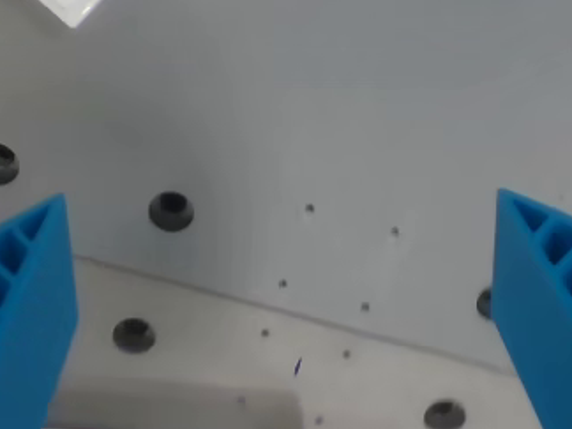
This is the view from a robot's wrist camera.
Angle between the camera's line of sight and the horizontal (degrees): 64°
